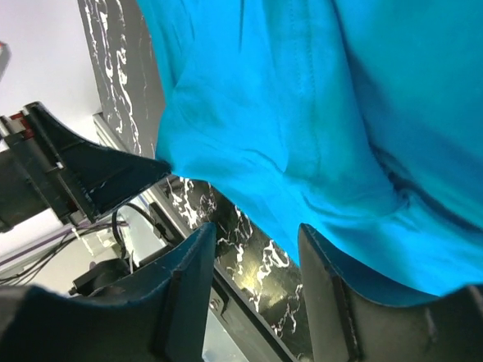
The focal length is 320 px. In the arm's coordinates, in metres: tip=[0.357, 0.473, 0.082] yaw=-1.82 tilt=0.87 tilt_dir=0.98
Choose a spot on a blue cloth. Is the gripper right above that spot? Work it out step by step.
Blue cloth: at (310, 93)
Going straight down, the gripper lands at: (312, 193)
Gap right in the picture ≈ -0.011 m
Gap up in the picture ≈ 0.051 m
Picture right, in the arm's axes = (cos(yaw), sin(yaw)) = (cos(-1.82), sin(-1.82)) = (-0.247, -0.969)
Picture up, in the arm's axes = (-sin(yaw), cos(yaw)) = (0.969, -0.247)
Move = gap right × picture right + gap up × picture up = -0.011 × (-0.247, -0.969) + 0.051 × (0.969, -0.247) = (0.052, -0.002) m
Target = tip + move = (0.357, 0.473) + (0.052, -0.002) = (0.409, 0.471) m
Length of the move = √(0.052² + (-0.002)²) = 0.052 m
Lined up (within 0.02 m)? 0.052 ≥ 0.02, so no
